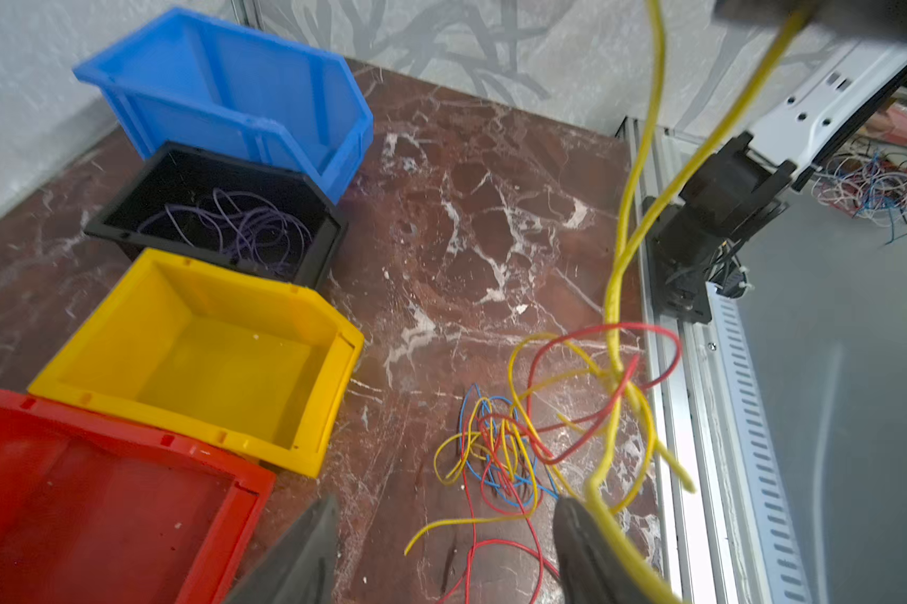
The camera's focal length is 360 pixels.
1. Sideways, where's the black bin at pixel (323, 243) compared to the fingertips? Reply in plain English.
Something like 4.9 inches left.
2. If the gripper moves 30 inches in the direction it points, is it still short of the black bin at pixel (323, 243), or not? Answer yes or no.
No.
